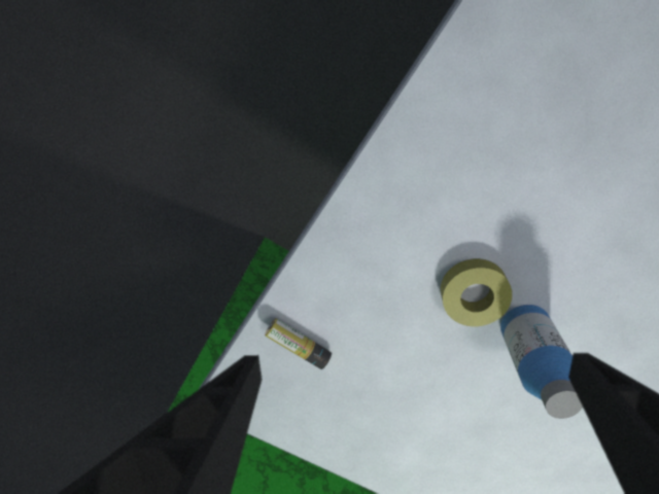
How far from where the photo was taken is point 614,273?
40.5cm

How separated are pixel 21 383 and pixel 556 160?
1946 mm

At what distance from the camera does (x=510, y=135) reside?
0.361 metres

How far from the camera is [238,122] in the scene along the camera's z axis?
1.207 meters

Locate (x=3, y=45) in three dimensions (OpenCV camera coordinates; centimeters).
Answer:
(-80.4, -50.1, 118.9)

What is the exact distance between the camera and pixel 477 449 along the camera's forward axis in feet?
1.717

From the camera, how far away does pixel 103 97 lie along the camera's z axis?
3.994ft

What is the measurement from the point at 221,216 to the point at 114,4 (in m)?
0.572

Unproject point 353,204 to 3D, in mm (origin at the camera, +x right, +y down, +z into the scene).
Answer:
(23, -39, 403)

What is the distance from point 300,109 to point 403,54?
296 mm

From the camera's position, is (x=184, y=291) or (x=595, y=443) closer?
(x=595, y=443)

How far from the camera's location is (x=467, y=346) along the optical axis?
459 mm

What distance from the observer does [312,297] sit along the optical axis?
452 mm

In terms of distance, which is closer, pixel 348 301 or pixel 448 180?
pixel 448 180

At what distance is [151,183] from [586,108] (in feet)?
3.930

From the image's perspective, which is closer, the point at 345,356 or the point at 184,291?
the point at 345,356

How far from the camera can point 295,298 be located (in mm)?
454
